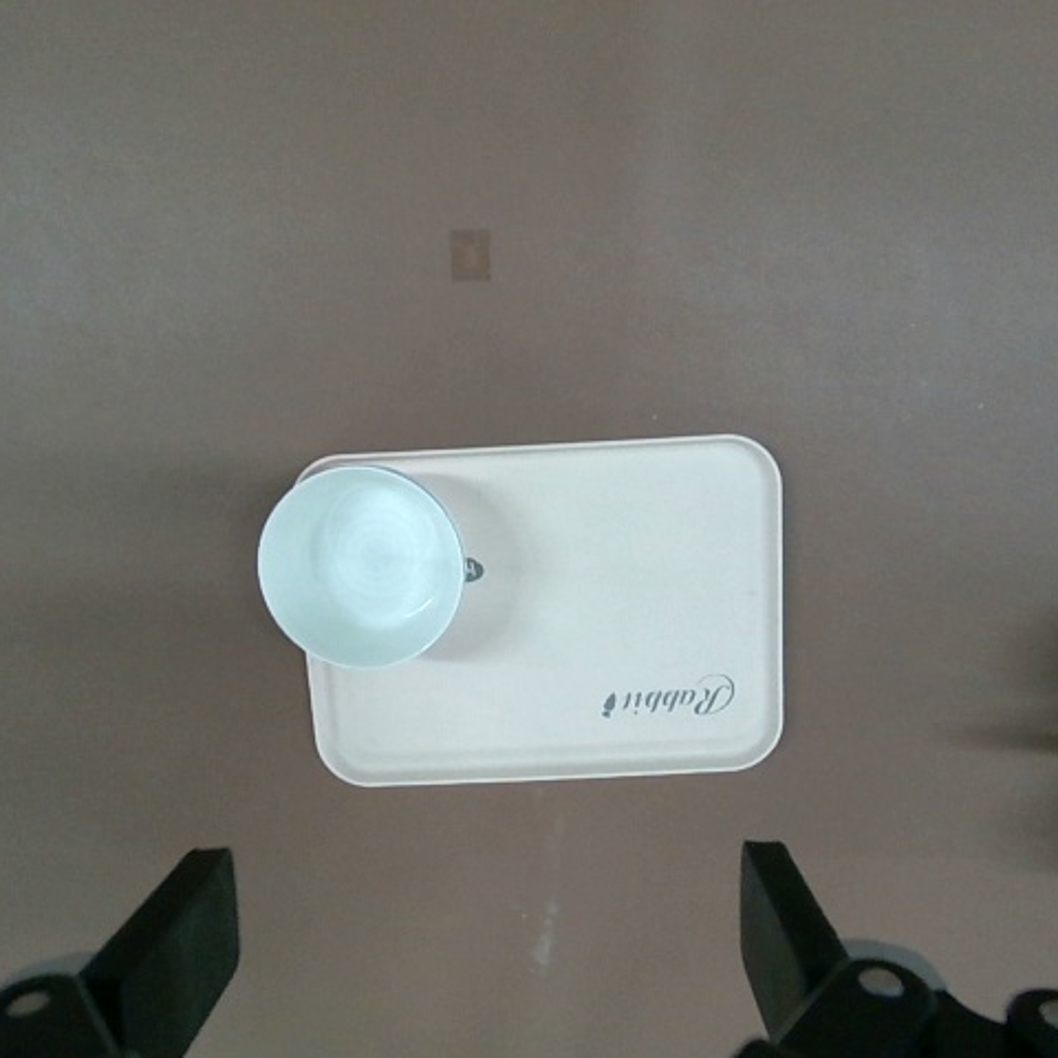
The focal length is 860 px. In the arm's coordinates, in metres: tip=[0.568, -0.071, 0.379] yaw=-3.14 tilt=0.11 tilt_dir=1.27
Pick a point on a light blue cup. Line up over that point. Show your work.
Light blue cup: at (360, 560)
Going straight down, the gripper lands at: (550, 518)
Error right in the image ≈ -0.120 m
Error up in the image ≈ -0.023 m
Image right, in the arm's axes = (cos(yaw), sin(yaw)) = (cos(-3.14), sin(-3.14)) = (-1.000, -0.002)
Image up, in the arm's axes = (-sin(yaw), cos(yaw)) = (0.002, -1.000)
Move = error right * image right + error up * image up = -0.120 * (-1.000, -0.002) + (-0.023) * (0.002, -1.000) = (0.120, 0.023) m
Goal = tip + move = (0.568, -0.071) + (0.120, 0.023) = (0.688, -0.048) m
Distance to move = sqrt(0.120^2 + 0.023^2) = 0.122 m
Lined up already (within 0.02 m)? 0.122 >= 0.02, so no
